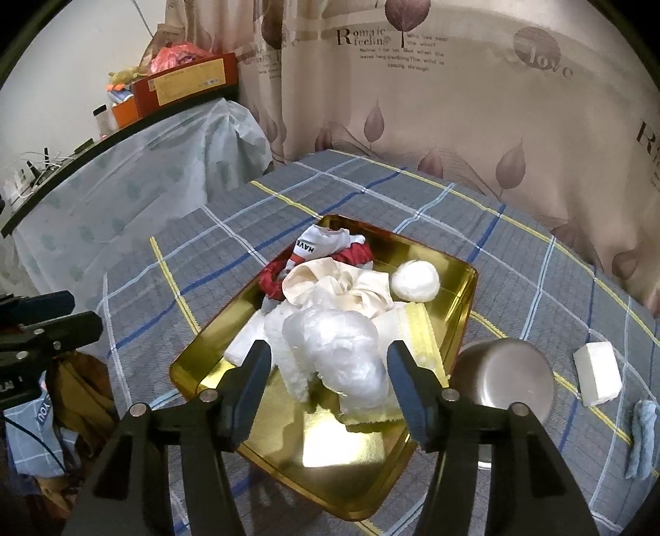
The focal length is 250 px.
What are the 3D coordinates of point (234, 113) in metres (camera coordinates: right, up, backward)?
(-0.317, 0.564, -0.685)

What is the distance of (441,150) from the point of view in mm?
402

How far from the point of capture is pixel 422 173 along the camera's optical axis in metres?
0.446

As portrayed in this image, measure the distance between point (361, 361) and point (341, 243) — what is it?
14.2cm

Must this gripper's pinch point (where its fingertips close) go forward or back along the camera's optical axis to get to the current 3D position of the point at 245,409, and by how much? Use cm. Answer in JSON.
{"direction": "back", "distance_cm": 5.3}

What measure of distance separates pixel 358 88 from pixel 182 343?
0.554 metres

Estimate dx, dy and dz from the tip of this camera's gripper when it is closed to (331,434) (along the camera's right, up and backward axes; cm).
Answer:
(0.1, -8.3, -4.1)

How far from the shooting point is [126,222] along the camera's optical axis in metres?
0.604

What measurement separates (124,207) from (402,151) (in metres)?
0.798

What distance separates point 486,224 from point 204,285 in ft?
1.343

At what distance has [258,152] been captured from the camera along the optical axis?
777mm

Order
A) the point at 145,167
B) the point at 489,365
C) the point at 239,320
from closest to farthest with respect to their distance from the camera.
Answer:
the point at 489,365 → the point at 239,320 → the point at 145,167

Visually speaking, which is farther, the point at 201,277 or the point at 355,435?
the point at 201,277

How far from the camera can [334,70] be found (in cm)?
41.9

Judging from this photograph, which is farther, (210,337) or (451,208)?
(451,208)

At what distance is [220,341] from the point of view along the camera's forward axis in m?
0.204

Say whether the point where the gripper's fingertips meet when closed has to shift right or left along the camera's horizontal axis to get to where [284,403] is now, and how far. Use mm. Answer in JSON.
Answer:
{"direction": "left", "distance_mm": 37}

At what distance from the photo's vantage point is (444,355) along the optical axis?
196 mm

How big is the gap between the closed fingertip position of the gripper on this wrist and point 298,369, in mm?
40

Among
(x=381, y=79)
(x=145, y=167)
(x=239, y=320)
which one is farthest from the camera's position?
(x=145, y=167)

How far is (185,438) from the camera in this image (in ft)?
0.174

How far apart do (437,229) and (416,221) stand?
3.2 cm

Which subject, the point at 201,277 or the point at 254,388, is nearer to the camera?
the point at 254,388

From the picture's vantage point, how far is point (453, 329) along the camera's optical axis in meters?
0.213

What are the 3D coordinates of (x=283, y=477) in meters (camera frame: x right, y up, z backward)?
(-0.029, -0.126, -0.124)

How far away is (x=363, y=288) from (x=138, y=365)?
0.242 m

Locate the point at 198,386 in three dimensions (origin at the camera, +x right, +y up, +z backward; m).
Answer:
(-0.117, -0.096, -0.192)
